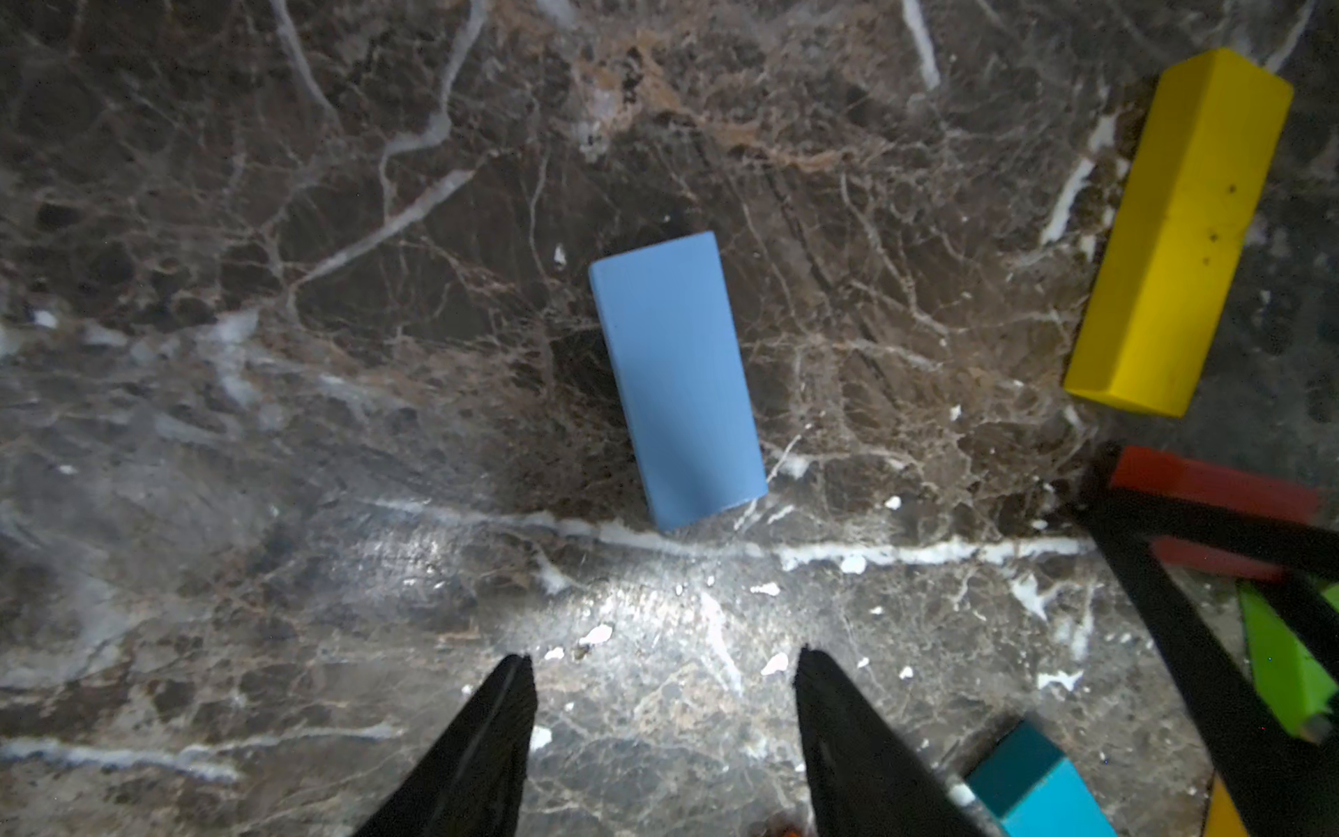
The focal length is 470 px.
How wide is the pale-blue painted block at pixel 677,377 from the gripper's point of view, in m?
Close to 0.029 meters.
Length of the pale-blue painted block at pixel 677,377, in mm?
It comes to about 60 millimeters.
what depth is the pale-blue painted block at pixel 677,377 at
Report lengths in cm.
The pale-blue painted block at pixel 677,377 sits about 10.8 centimeters away.
